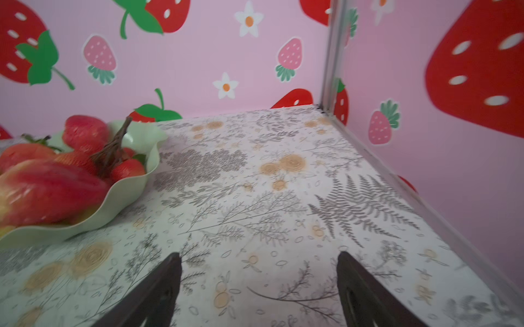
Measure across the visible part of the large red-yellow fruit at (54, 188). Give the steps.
Physical size ≈ 5.3 cm
Opposite edges: (54, 161), (54, 222)
Size in pixels = 222 − 161 = 61 px
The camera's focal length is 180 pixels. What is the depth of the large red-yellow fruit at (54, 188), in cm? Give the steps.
Distance = focal length × physical size / size in pixels = 180 × 5.3 / 61 = 15.6 cm
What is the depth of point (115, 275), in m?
0.186
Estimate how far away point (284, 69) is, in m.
0.479
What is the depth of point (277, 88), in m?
0.502
